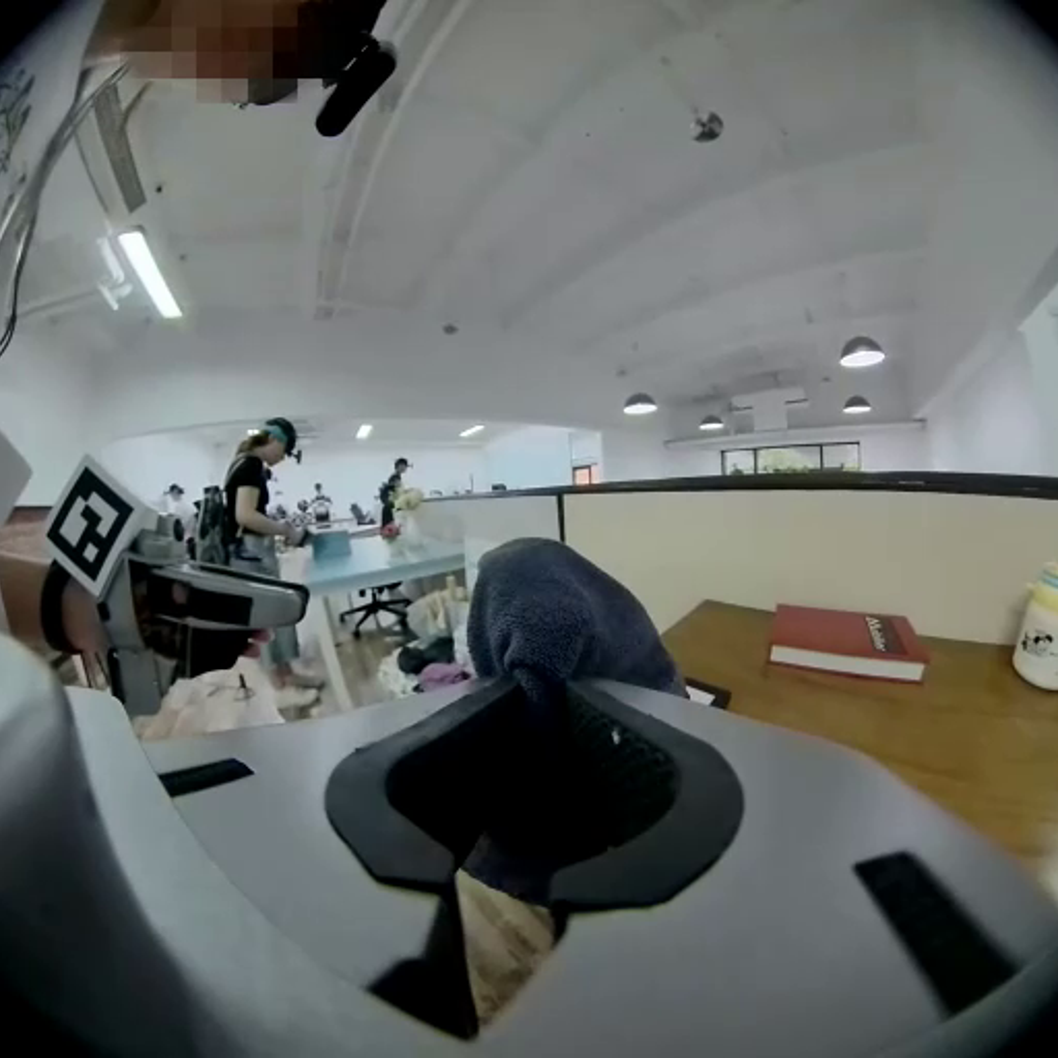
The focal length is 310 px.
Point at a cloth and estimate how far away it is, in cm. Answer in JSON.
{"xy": [550, 618], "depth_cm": 10.8}
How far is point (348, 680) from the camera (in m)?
1.557
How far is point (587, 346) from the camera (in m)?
4.365
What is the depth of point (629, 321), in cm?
369.3
